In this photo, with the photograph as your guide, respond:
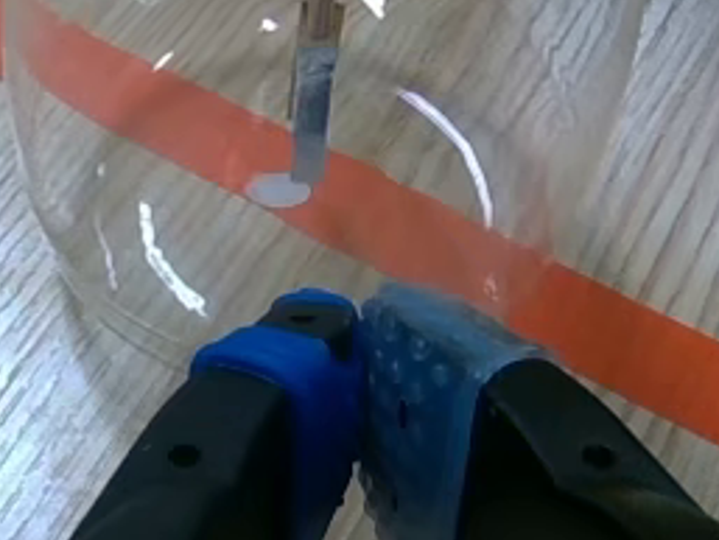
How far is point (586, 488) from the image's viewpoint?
88 millimetres

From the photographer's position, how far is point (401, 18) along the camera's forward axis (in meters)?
0.239

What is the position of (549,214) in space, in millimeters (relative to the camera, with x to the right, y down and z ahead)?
(36, -11, 214)

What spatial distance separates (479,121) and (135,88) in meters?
0.069

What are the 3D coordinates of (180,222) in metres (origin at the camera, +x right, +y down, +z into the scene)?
(-0.033, -0.009, 0.202)

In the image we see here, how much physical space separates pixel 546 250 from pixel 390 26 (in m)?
0.062

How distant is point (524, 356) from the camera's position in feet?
0.350

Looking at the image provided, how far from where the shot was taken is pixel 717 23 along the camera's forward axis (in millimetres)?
249

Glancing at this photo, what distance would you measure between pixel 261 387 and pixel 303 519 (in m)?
0.017

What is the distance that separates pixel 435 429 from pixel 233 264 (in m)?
0.098

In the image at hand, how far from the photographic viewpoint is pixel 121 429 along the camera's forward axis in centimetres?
18.0

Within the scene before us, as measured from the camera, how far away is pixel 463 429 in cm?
10.3

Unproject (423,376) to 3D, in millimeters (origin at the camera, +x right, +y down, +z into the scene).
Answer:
(6, 11, 109)

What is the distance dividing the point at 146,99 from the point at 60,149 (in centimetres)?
2.1

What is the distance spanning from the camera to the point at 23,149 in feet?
0.681

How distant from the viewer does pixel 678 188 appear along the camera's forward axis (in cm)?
22.2

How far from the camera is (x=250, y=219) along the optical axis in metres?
0.204

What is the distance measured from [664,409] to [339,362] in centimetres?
9.7
